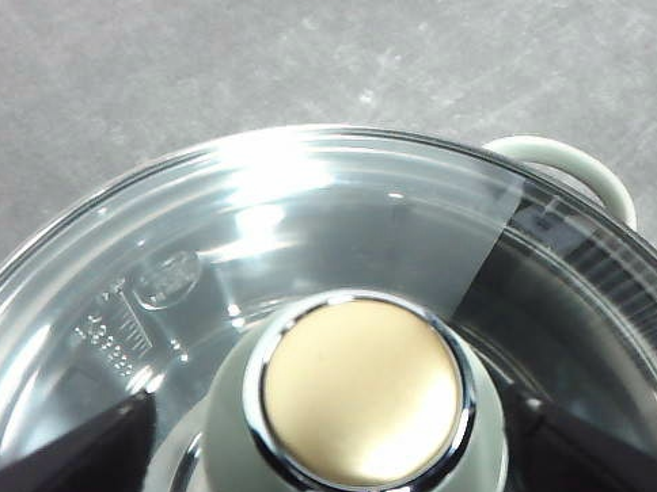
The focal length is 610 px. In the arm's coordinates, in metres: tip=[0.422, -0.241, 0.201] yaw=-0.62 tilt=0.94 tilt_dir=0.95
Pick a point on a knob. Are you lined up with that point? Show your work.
Knob: at (360, 430)
Where the gripper would land if lowered straight down: (328, 406)
Offset right in the image ≈ 0.007 m
Offset up in the image ≈ -0.008 m
Image right, in the arm's axes = (cos(yaw), sin(yaw)) = (cos(-0.62), sin(-0.62)) = (0.814, -0.581)
Image up, in the arm's axes = (-sin(yaw), cos(yaw)) = (0.581, 0.814)
Move = offset right · image right + offset up · image up = 0.007 · (0.814, -0.581) + (-0.008) · (0.581, 0.814) = (0.001, -0.011) m
New position = tip + move = (0.422, -0.241) + (0.001, -0.011) = (0.423, -0.252) m
Distance to move = √(0.001² + (-0.011)²) = 0.011 m
Lined up (within 0.02 m)? 0.011 < 0.02, so yes
